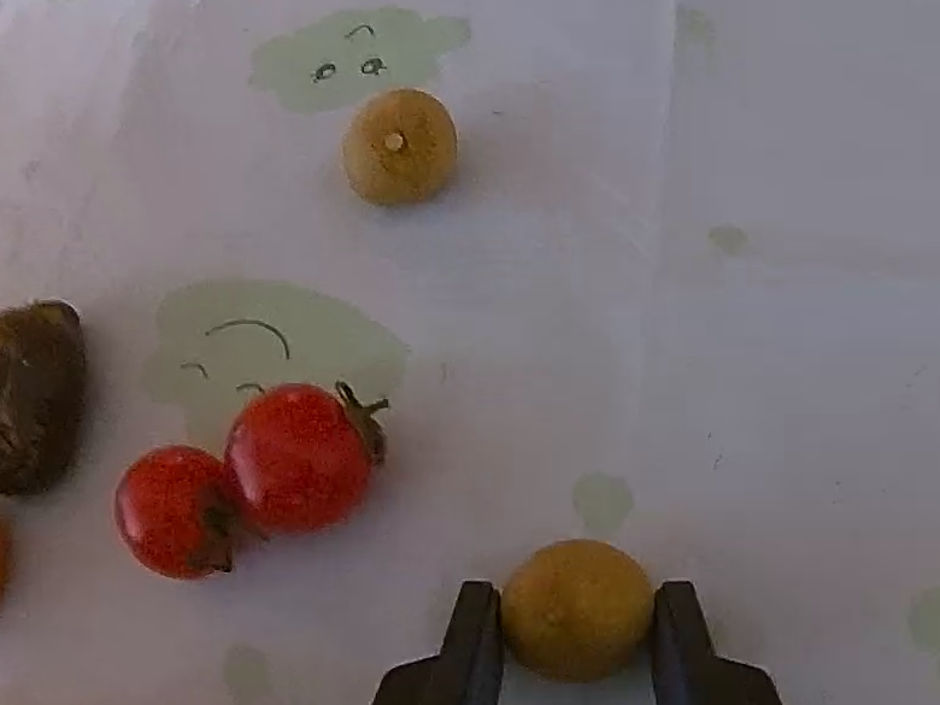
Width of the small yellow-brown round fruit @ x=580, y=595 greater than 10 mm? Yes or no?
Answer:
yes
